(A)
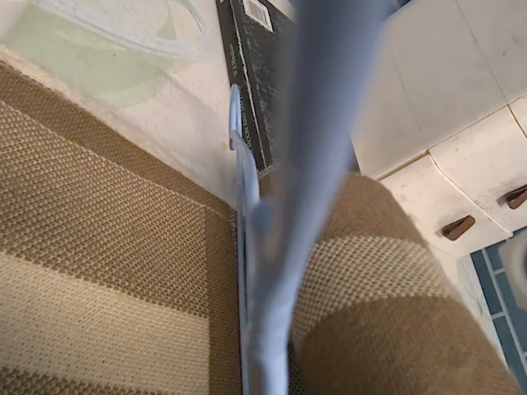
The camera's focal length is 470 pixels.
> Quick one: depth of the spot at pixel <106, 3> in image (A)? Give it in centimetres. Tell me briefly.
28.1 cm from the camera.
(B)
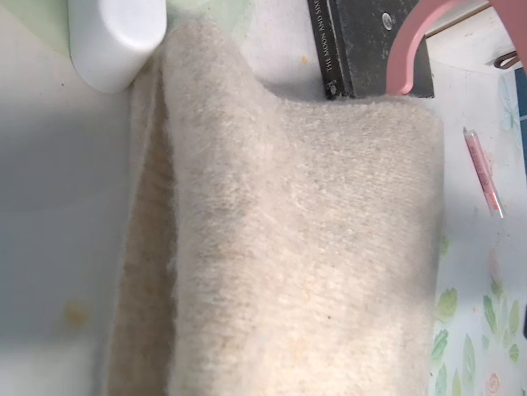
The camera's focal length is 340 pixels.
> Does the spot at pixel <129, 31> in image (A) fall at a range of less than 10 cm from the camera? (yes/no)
no
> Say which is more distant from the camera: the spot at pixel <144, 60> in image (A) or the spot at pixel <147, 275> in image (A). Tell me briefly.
The spot at pixel <144, 60> in image (A).
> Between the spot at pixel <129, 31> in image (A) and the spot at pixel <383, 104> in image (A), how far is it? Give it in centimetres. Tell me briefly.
28.9 cm or so.
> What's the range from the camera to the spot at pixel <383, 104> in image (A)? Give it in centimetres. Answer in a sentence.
I'd estimate 48.5 cm.
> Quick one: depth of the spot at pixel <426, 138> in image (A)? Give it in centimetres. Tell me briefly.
Maybe 44.3 cm.
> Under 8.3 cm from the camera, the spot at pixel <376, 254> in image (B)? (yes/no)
no
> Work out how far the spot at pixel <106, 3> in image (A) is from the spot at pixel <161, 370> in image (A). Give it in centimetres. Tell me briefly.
Approximately 20.9 cm.
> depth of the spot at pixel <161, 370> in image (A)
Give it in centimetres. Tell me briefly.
Somewhere near 17.5 cm.
